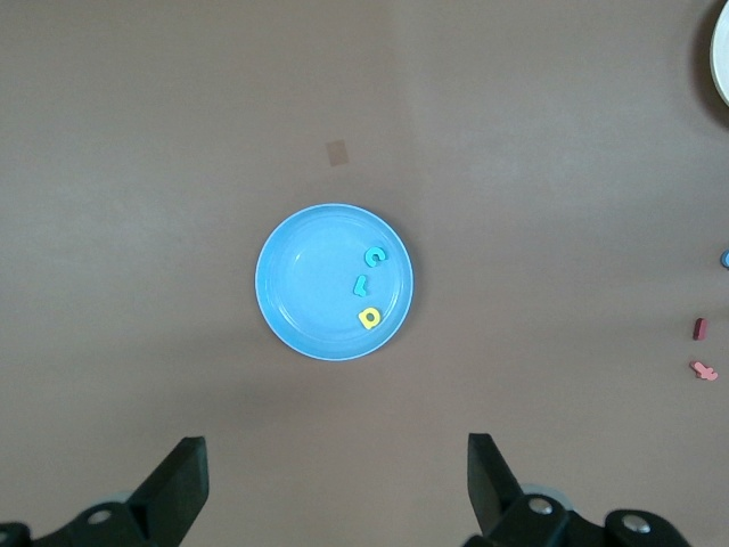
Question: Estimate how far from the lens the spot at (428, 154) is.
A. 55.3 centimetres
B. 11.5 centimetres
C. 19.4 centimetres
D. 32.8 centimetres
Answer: A.

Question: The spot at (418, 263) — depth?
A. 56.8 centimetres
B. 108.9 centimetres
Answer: A.

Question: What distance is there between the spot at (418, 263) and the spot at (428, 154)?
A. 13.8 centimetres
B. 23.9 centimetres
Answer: A.

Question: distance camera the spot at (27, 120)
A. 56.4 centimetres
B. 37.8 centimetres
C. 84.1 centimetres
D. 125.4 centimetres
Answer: A.

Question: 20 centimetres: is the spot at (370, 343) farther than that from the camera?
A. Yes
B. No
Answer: A.

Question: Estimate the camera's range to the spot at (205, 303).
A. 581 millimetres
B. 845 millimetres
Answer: A.

